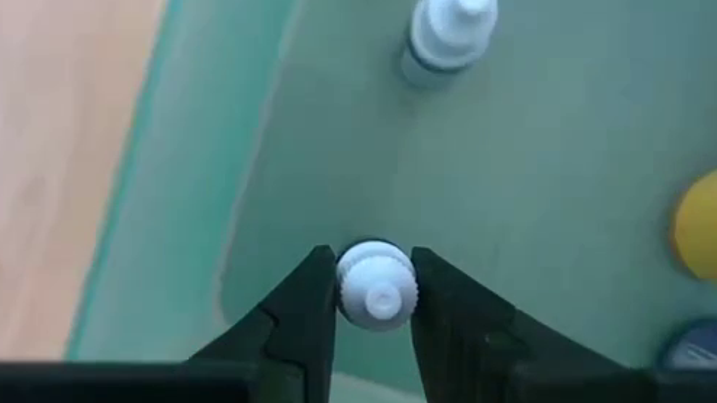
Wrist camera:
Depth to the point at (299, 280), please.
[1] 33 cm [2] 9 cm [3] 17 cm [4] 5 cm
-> [2]
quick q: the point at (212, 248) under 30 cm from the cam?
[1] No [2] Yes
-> [2]
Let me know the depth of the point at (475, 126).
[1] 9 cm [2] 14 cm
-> [2]
